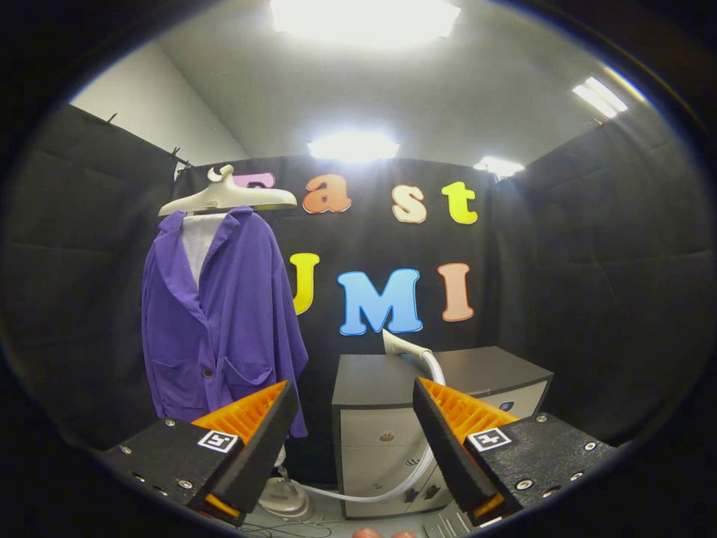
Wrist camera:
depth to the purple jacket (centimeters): 40.5
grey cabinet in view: true
